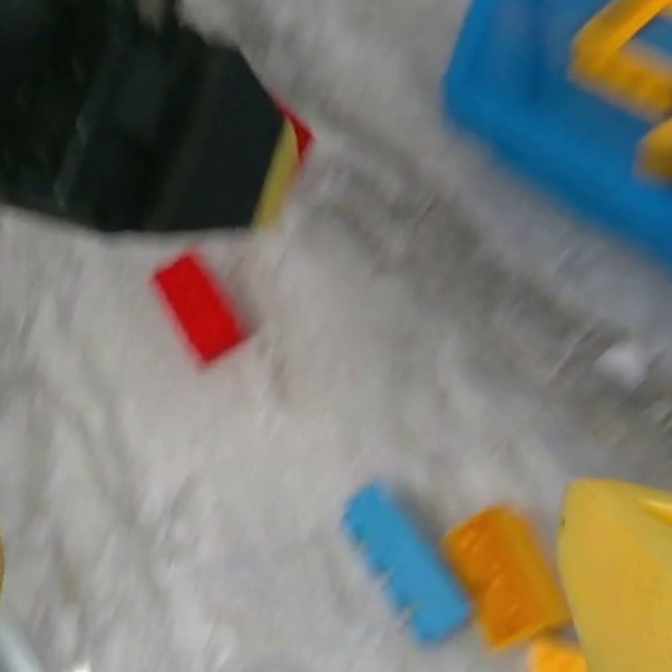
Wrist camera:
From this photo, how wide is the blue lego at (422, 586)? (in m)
Something like 0.023 m.

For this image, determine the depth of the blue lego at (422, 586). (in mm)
295 mm, roughly.

